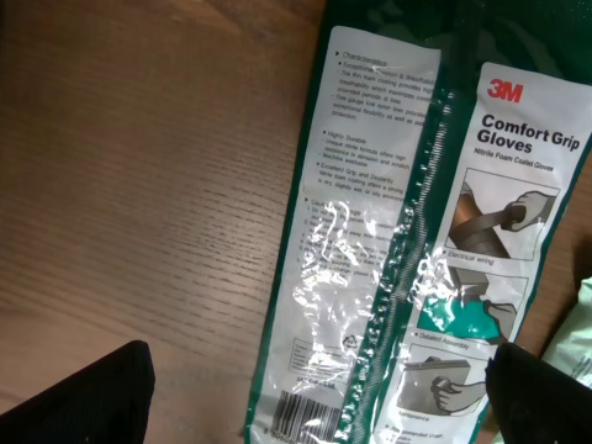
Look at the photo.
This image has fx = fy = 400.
The spot at pixel (93, 144) is how far from the spot at pixel (513, 250)?
Options: 47.7 cm | 22.0 cm
Answer: 22.0 cm
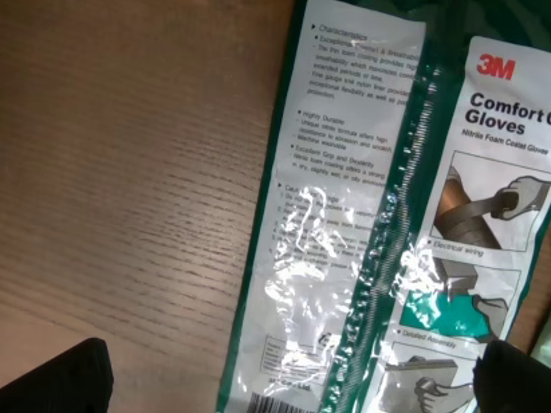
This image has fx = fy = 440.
The spot at pixel (260, 36) is how far from the spot at pixel (341, 342)?
Options: 21.9 cm | 14.7 cm
Answer: 14.7 cm
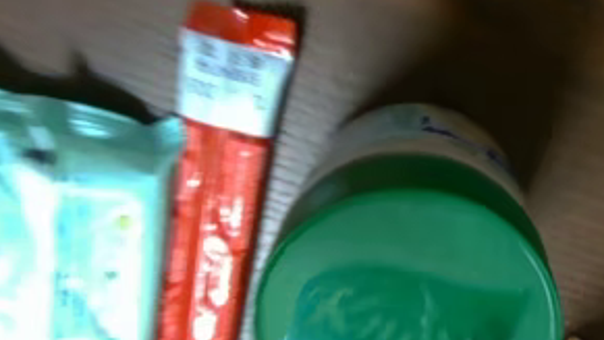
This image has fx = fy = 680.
The spot at pixel (9, 3) is how far from the spot at pixel (360, 40)?
Options: 5.8 cm | 10.4 cm
Answer: 10.4 cm
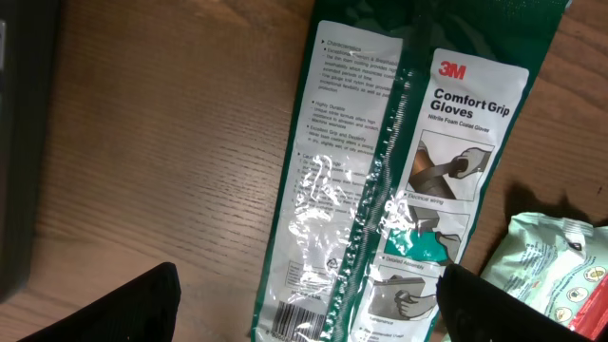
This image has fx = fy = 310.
The spot at pixel (262, 189) is how far from the spot at pixel (284, 296)?
Options: 8.1 cm | 12.7 cm
Answer: 8.1 cm
